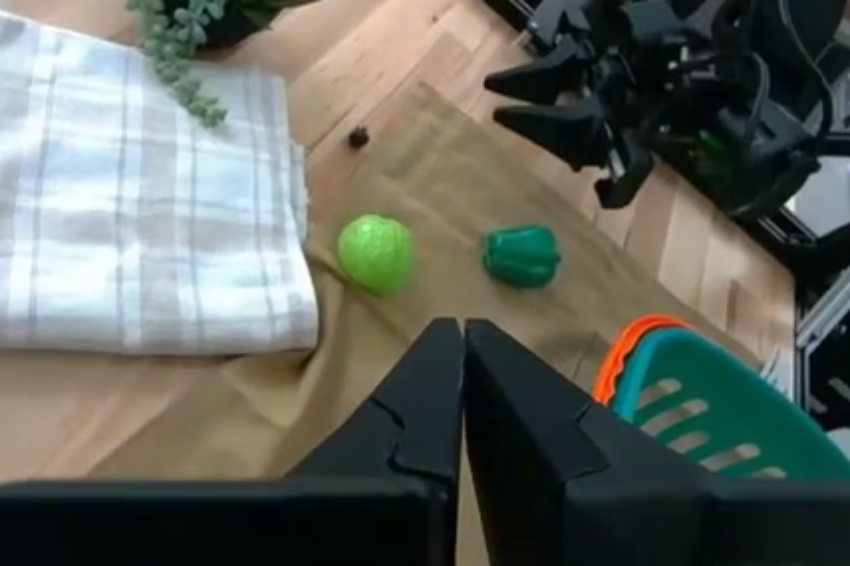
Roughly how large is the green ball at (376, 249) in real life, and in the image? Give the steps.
True size ≈ 4.9 cm
Edge pixels: (376, 215), (376, 292)
Size in pixels = 292 - 215 = 77 px
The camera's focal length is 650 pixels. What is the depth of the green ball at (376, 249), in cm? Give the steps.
Distance from the camera = focal length * true size / size in pixels = 650 * 4.9 / 77 = 41.4 cm
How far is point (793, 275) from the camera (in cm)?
73.9
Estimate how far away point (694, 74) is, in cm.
47.5
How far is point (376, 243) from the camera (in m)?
0.40
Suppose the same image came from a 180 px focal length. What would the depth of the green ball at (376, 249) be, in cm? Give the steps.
Distance from the camera = focal length * true size / size in pixels = 180 * 4.9 / 77 = 11.5 cm
